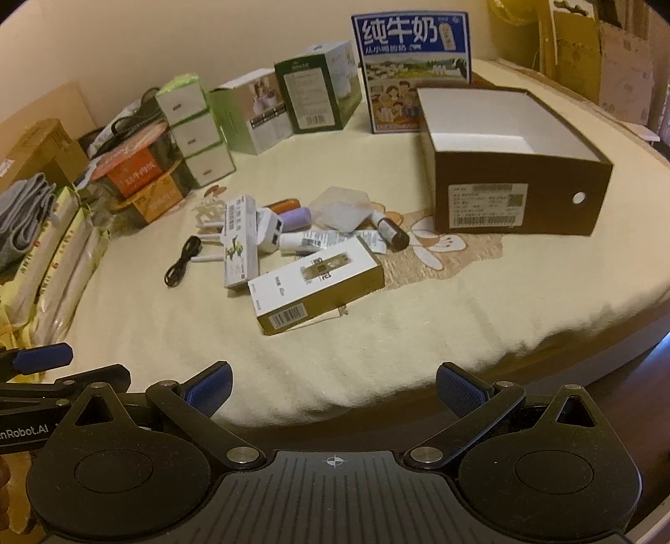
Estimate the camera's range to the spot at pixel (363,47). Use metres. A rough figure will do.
Roughly 0.48 metres from the viewpoint.

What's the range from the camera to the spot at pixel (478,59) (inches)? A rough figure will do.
43 inches, roughly.

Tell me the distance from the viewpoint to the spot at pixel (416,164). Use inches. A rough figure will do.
Around 21 inches.

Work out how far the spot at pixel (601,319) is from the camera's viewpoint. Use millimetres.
Its depth is about 266 millimetres.

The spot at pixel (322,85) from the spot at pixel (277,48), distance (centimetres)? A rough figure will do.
Around 73 centimetres, point to point.

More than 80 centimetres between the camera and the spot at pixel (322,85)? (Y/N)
N

